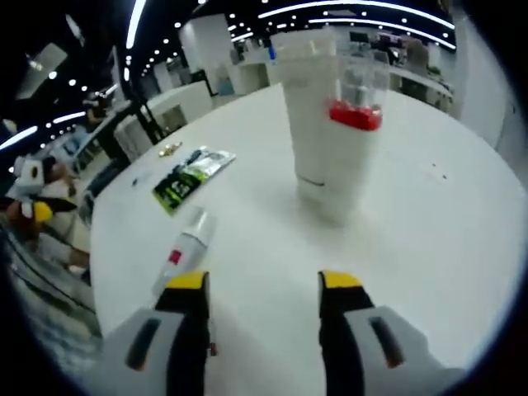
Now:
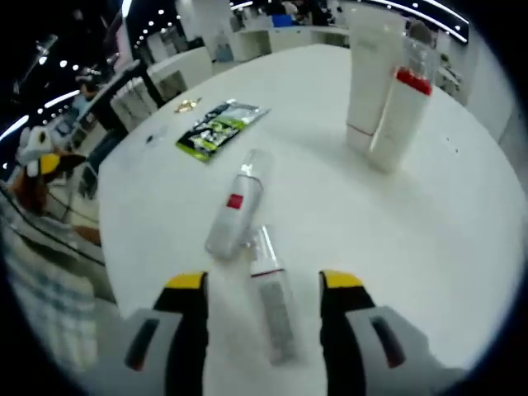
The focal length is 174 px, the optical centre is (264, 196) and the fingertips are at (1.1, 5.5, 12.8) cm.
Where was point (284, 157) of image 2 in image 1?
[235, 214]
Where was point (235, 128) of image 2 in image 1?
[199, 179]
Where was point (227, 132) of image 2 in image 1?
[191, 183]
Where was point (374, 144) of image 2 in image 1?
[325, 194]
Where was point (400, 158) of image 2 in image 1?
[353, 205]
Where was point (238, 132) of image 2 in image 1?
[201, 183]
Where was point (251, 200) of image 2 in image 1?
[189, 257]
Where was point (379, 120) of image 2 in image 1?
[325, 167]
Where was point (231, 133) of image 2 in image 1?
[194, 184]
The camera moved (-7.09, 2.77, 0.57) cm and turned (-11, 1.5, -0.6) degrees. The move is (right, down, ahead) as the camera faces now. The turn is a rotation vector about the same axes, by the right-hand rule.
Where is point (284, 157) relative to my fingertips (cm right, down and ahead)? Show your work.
Match in image 1: (235, 214)
Lens distortion: small
Corrected for the turn = (235, 214) rotated by (11, -1.5, 0.6) degrees = (230, 180)
Shift in x = 230 - 284 = -54 px
Pixels from centre = 230 - 264 = -34 px
Depth = (focal length * move right - pixels from centre * move ahead) / shift = (174 * (-7.09) - (-34) * 0.57) / (-54) = (-1233.66 - (-19.38)) / (-54) = -1214.28 / (-54) = 22.5 cm
Right of the camera = (x - centre x) * depth / focal length = (284 - 264) * 22.5 / 174 = 2.6 cm
Down from the camera = (y - centre y) * depth / focal length = (157 - 196) * 22.5 / 174 = -5.0 cm
From the fingertips = (right, down, depth) - fingertips = (2.6, -5.0, 22.5) - (1.1, 5.5, 12.8) = (1.5, -10.5, 9.7) cm
Is that point where the fingertips would close? no
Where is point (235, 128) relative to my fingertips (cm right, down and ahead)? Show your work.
Match in image 1: (199, 179)
Lens distortion: small
Corrected for the turn = (199, 179) rotated by (11, -1.5, 0.6) degrees = (191, 143)
Shift in x = 191 - 235 = -44 px
Pixels from centre = 191 - 264 = -73 px
Depth = (focal length * move right - pixels from centre * move ahead) / shift = (174 * (-7.09) - (-73) * 0.57) / (-44) = (-1233.66 - (-41.61)) / (-44) = -1192.05 / (-44) = 27.1 cm
Right of the camera ~ -4.8 cm
Down from the camera ~ -11.4 cm
From the fingertips = (right, down, depth) - fingertips = (-4.8, -11.4, 27.1) - (1.1, 5.5, 12.8) = (-5.9, -16.9, 14.3) cm
Is that point where the fingertips would close? no
